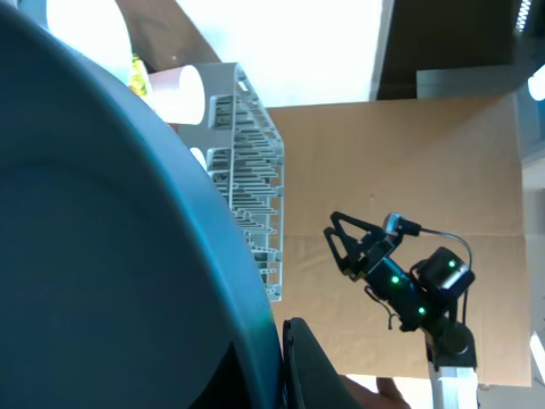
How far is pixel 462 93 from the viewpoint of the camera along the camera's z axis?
1.056 metres

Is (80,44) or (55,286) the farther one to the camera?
(80,44)

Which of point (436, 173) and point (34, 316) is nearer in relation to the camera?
point (34, 316)

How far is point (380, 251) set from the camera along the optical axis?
0.558 metres

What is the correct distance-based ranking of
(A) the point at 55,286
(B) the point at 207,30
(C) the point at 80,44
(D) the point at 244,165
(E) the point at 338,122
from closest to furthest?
(A) the point at 55,286 < (C) the point at 80,44 < (B) the point at 207,30 < (D) the point at 244,165 < (E) the point at 338,122

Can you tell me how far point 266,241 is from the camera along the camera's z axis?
1.026 metres

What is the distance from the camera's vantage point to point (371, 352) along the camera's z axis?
108.2 centimetres

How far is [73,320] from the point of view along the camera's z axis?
13.1cm

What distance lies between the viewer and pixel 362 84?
104.3cm

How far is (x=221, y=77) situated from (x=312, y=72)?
1.277 ft

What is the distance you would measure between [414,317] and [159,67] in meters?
0.552

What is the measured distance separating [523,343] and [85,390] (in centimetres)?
117.2

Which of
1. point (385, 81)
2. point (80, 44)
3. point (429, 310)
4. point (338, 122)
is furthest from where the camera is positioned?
point (338, 122)

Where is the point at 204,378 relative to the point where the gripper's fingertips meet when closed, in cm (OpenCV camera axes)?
(-2.1, 2.1, 2.0)

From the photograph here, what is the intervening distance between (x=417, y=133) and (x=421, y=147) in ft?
0.139

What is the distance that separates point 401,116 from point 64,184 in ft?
3.597

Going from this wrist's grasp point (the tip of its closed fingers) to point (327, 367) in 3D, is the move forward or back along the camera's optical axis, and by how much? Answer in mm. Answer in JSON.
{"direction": "back", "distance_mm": 29}

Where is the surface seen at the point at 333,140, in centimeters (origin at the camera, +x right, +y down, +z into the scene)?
(18.6, -19.6, 113.0)

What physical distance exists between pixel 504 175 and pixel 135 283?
1.143m

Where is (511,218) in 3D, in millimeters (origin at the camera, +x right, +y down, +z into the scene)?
(664, 39, 1011)

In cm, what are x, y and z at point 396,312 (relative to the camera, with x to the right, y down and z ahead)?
(19.4, 16.9, 57.1)

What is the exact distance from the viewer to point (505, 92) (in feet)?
3.386

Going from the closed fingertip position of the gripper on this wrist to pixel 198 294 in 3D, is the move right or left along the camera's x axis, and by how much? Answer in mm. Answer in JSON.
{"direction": "left", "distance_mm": 22}

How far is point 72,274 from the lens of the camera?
129mm

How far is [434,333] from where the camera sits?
53.5 cm

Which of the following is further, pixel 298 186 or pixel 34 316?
pixel 298 186

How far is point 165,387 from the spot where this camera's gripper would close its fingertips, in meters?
0.052
